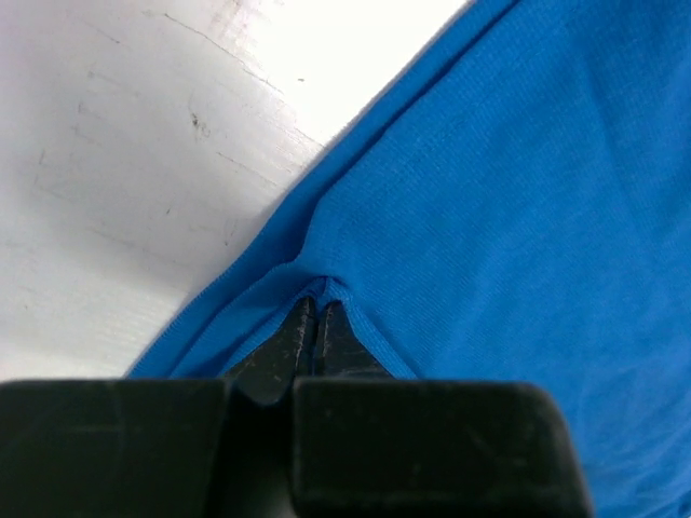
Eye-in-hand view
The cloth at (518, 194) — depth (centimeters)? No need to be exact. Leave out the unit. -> 15
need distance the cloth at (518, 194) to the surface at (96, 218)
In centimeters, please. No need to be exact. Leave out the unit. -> 14
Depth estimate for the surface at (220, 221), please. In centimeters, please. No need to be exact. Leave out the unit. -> 13
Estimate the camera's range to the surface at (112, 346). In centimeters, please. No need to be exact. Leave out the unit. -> 15
